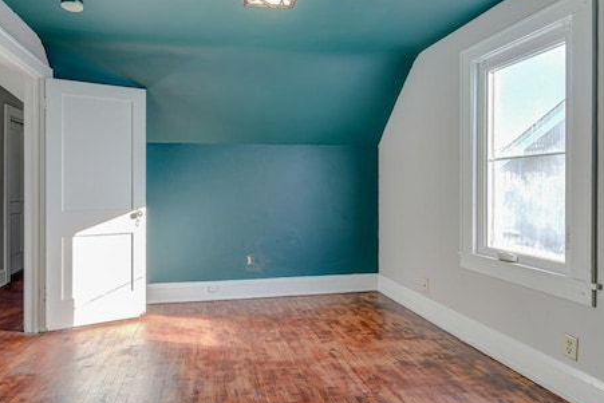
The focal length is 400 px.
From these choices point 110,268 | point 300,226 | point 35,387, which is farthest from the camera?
point 300,226

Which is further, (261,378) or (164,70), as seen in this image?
(164,70)

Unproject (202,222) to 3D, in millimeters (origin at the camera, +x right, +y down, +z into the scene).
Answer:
(-1000, 212, 3880)

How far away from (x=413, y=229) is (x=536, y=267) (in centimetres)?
130

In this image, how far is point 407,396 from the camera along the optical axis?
2.22 m

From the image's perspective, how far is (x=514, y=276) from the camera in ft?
8.50

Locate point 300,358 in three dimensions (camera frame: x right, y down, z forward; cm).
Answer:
(-2, 102, 265)

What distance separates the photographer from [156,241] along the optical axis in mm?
3730

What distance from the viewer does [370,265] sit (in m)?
4.39

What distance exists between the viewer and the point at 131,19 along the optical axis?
8.16 ft

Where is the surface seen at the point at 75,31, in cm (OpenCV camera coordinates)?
(-163, -123, 265)

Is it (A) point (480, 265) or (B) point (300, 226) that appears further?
(B) point (300, 226)

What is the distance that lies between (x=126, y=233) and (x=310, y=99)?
6.67 feet

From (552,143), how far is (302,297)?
8.30 ft

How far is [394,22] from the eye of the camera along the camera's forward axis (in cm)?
280

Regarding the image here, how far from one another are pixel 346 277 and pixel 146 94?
8.87ft

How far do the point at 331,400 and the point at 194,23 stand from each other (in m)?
2.46

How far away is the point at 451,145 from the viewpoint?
3135 millimetres

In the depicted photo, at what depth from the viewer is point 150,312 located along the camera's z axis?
11.3ft

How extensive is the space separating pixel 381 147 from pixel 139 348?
2999 millimetres

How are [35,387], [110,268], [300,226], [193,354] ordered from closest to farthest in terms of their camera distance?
1. [35,387]
2. [193,354]
3. [110,268]
4. [300,226]

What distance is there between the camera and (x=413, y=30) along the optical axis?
298 centimetres

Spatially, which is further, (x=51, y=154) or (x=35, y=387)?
(x=51, y=154)
